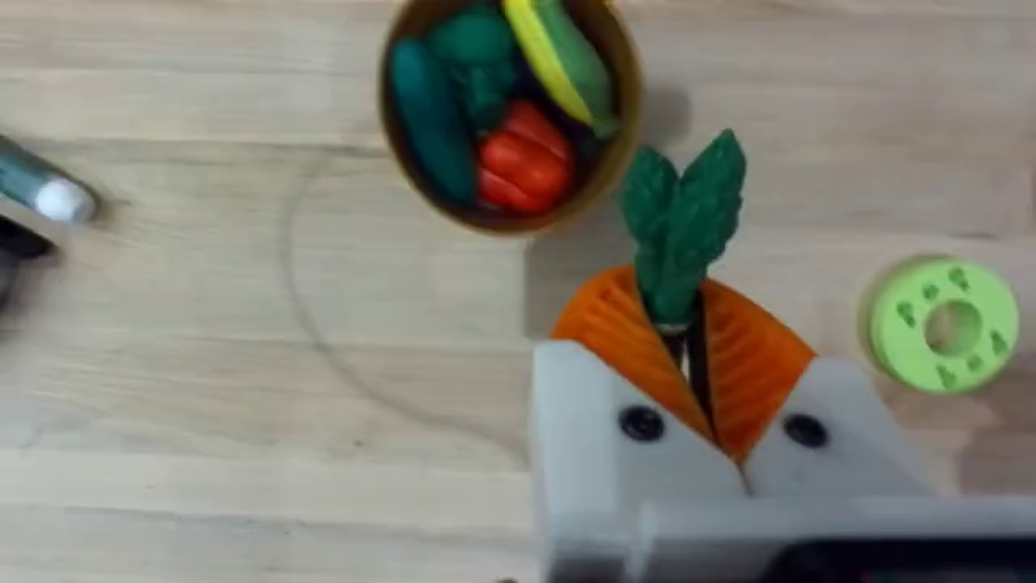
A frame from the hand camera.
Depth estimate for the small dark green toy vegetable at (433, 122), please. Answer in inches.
The camera is 13.0 in from the small dark green toy vegetable at (433, 122).
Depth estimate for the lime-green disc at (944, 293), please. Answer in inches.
The camera is 15.2 in from the lime-green disc at (944, 293).
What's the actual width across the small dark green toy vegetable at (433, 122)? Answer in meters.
I'd put it at 0.031 m.
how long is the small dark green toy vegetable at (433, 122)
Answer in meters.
That's around 0.094 m.
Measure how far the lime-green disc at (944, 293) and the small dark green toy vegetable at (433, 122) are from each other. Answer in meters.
They're about 0.345 m apart.
